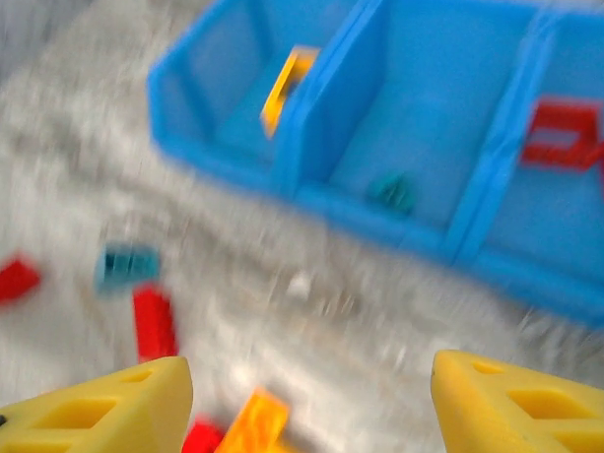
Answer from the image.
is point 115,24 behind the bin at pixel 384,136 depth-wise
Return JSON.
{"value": true}

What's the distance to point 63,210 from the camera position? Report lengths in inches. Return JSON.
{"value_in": 17}

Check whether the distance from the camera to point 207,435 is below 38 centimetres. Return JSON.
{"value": true}

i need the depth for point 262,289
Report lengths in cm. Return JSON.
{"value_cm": 35}

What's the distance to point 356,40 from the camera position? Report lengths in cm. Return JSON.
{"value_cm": 34}

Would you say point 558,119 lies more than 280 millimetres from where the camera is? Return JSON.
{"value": true}

